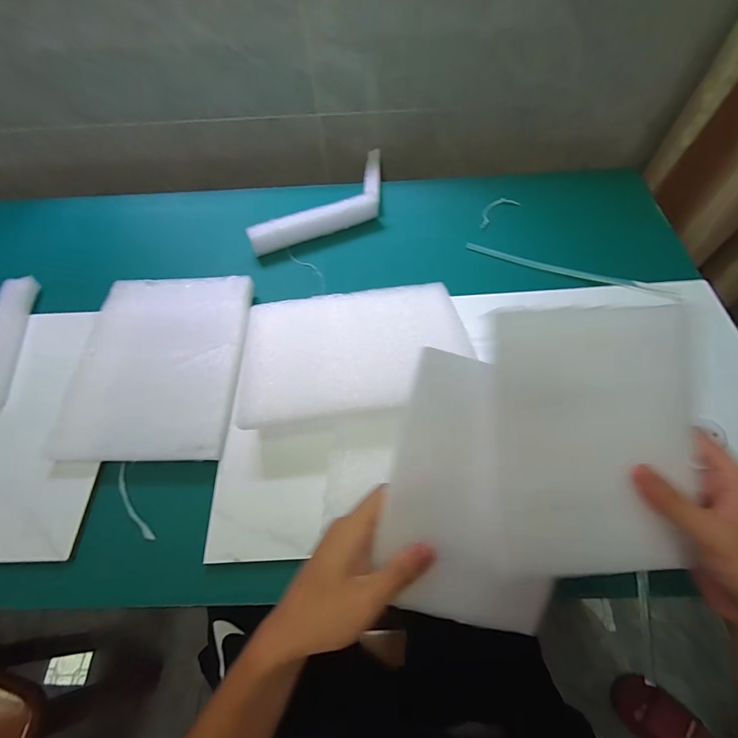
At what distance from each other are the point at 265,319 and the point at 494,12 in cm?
58.5

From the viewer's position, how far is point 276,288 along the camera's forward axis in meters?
0.540

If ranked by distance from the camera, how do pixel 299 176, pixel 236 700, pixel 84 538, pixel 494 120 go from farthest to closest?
pixel 299 176 → pixel 494 120 → pixel 84 538 → pixel 236 700

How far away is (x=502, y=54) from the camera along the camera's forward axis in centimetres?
62.9

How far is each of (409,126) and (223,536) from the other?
0.742 meters

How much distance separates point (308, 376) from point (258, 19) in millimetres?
567

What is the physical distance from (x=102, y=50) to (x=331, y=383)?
0.698 m

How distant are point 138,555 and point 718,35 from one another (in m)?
0.997

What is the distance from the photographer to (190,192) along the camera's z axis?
32.73 inches

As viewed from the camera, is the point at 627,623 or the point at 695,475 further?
the point at 627,623

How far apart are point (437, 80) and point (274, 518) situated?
28.90 inches

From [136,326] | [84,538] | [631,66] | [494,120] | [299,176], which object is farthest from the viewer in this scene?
[299,176]

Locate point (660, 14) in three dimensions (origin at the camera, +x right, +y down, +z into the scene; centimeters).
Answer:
(40.4, -49.1, 53.9)

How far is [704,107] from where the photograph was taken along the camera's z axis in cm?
59.5

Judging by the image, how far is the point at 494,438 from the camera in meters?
0.280

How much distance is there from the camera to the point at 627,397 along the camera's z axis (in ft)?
0.947

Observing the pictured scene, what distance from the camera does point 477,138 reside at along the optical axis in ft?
2.418

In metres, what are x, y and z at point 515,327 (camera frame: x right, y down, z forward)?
(0.119, -0.034, 0.317)

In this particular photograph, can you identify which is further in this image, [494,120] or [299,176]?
[299,176]

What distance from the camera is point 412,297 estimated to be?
18.82 inches

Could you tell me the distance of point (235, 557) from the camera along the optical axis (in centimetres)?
36.1

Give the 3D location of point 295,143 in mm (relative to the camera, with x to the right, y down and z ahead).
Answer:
(-138, -425, 732)
